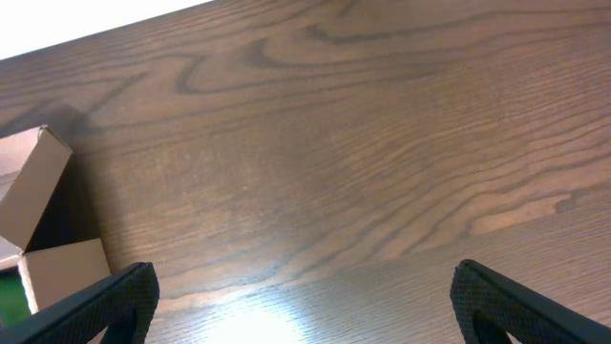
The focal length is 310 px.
> In this image, how far are the gripper's fingertips from the lid @ <34, 153>, in cm?
34.7 centimeters
